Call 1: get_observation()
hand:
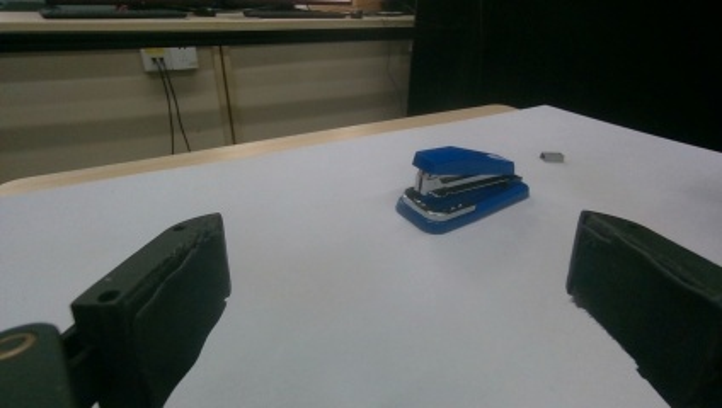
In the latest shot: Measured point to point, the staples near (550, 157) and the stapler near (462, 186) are 0.188 m apart.
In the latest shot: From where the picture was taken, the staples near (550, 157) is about 0.445 m away.
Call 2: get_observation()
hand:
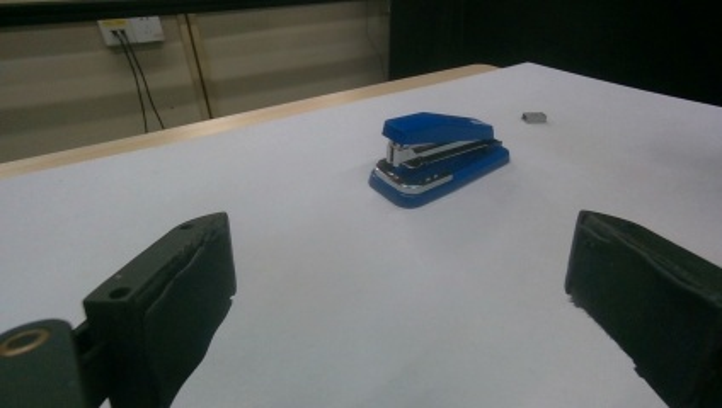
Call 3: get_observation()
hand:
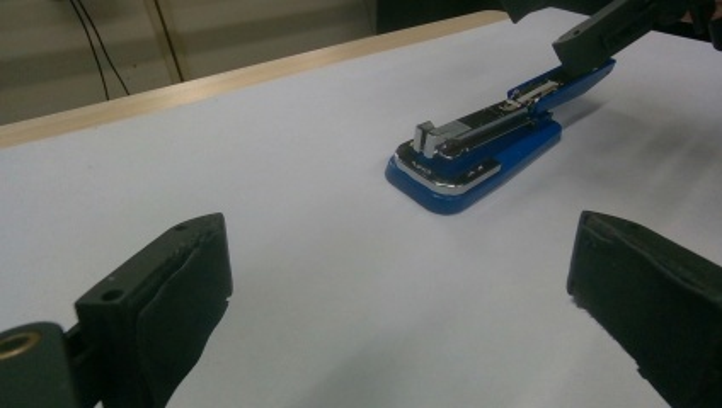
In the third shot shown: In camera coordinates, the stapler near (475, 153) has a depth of 0.224 m.
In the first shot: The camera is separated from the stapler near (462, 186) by 0.326 m.
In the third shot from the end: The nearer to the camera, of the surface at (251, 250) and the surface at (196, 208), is the surface at (251, 250).
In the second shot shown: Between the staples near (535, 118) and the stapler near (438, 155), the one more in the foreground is the stapler.
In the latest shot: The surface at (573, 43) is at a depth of 0.190 m.
